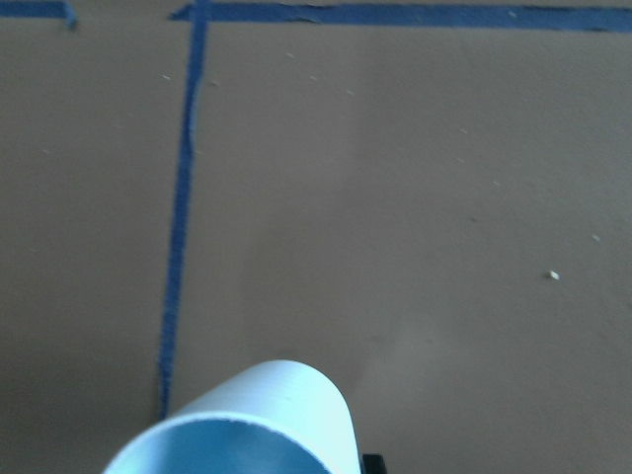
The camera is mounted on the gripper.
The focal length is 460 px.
Between the spot at (191, 178) and the spot at (588, 101), which is further from where the shot was taken?
A: the spot at (588, 101)
B: the spot at (191, 178)
Answer: B: the spot at (191, 178)
Depth to the spot at (234, 34), please.
A: 28 centimetres
B: 16 centimetres
Answer: A: 28 centimetres
What's farther from the viewpoint: the spot at (241, 29) or the spot at (489, 420)?
A: the spot at (241, 29)
B: the spot at (489, 420)
Answer: A: the spot at (241, 29)
distance from the spot at (191, 178) to the spot at (588, 101)?
A: 13 centimetres
B: 7 centimetres
C: 23 centimetres
Answer: C: 23 centimetres
Can you measure the spot at (489, 420) to the spot at (234, 34)?
A: 42 centimetres
B: 27 centimetres
Answer: B: 27 centimetres
The spot at (597, 19) is how far from the camera?
A: 22 centimetres
B: 41 centimetres
Answer: A: 22 centimetres
Along the viewing direction, how far away is the spot at (516, 389)?
A: 24 centimetres
B: 12 centimetres
C: 6 centimetres
Answer: A: 24 centimetres
